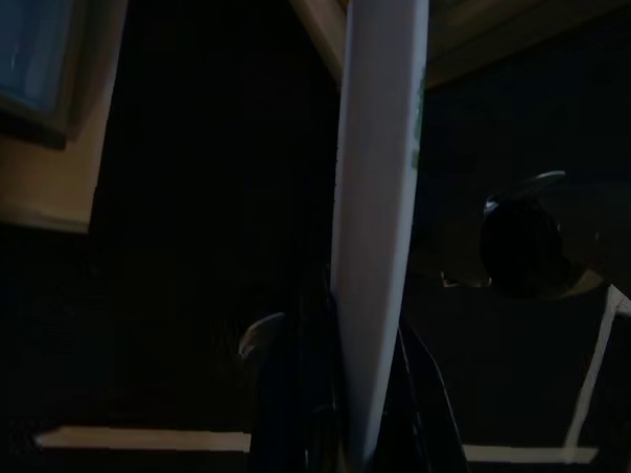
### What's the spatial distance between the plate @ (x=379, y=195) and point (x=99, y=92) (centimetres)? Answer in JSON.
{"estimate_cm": 55.9}

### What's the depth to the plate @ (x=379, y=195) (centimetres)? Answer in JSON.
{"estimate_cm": 6.3}

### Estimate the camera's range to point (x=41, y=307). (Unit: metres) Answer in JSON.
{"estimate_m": 0.530}

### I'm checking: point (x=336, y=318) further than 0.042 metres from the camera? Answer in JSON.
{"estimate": true}

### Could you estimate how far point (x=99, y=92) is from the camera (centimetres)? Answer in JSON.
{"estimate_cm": 51.9}

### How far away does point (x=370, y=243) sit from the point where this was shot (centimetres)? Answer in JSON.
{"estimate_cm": 6.6}

